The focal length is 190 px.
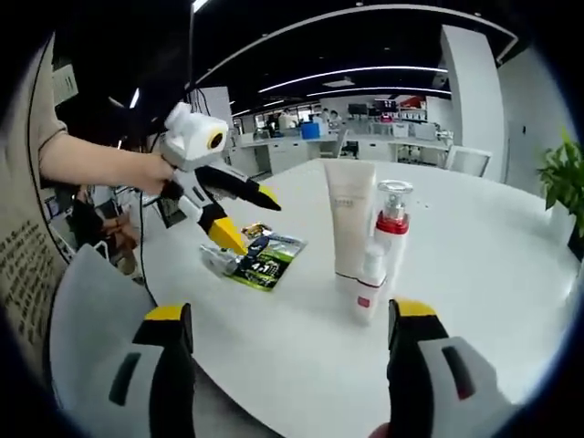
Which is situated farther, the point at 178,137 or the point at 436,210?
the point at 436,210

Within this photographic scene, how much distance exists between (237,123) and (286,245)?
560.8 centimetres

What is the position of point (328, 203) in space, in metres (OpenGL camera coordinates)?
(0.120, 0.048, -0.579)

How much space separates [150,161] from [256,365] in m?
0.297

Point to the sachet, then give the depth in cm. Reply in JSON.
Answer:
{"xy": [260, 259], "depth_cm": 37.3}

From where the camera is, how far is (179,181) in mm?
202

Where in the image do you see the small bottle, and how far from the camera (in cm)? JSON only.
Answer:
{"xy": [370, 287], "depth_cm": 17.7}

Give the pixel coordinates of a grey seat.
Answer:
[87, 319]

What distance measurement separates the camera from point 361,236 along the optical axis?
0.219 metres

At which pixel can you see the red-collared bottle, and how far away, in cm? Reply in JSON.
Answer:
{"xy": [392, 229], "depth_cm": 18.5}

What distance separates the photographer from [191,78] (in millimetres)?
393

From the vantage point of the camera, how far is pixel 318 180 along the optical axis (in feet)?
2.665

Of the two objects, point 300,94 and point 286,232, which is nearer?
point 286,232

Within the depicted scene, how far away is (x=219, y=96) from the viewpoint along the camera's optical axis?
3689 mm

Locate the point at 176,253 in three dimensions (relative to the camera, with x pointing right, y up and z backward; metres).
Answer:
(-0.298, -0.091, -0.438)

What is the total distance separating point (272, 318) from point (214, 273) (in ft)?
0.548

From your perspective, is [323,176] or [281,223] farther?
[323,176]

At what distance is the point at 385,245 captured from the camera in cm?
17.1

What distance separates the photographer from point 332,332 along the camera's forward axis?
213 millimetres

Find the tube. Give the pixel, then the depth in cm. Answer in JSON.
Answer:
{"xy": [351, 224], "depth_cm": 22.0}

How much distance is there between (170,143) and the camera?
189 mm

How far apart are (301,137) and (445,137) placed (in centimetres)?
335.4
